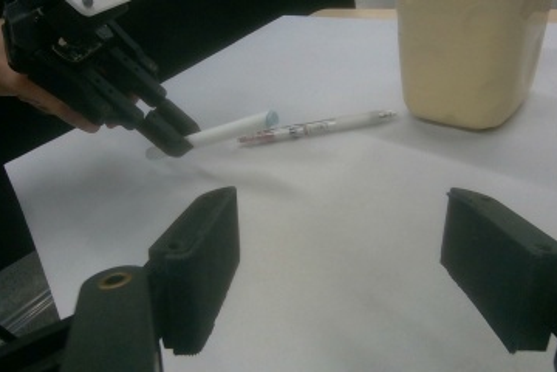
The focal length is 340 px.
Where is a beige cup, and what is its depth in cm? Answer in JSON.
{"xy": [471, 41], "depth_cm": 21.0}
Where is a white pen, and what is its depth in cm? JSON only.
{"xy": [344, 123], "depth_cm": 30.0}
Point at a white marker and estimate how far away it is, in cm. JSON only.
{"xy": [259, 121], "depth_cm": 24.6}
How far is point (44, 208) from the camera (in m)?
0.327
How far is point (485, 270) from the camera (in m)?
0.082
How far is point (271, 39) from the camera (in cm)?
54.5
